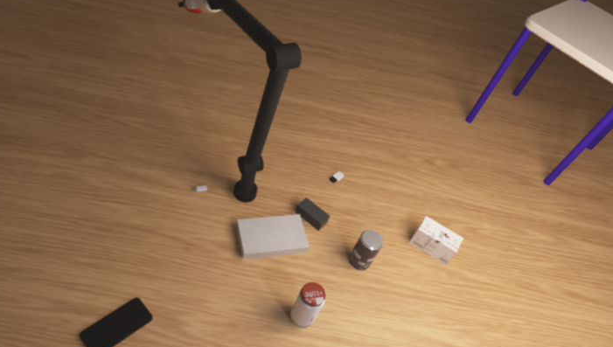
range to the phone located at (x=115, y=327): 3.5ft.
the box located at (x=271, y=236) depth estimate: 4.3ft.
camera depth of the block located at (x=312, y=213): 4.5ft.
nearer item, pixel (x=436, y=239) vs pixel (x=309, y=3): Pixel (x=436, y=239).
measured depth of pixel (x=441, y=0): 8.6ft.
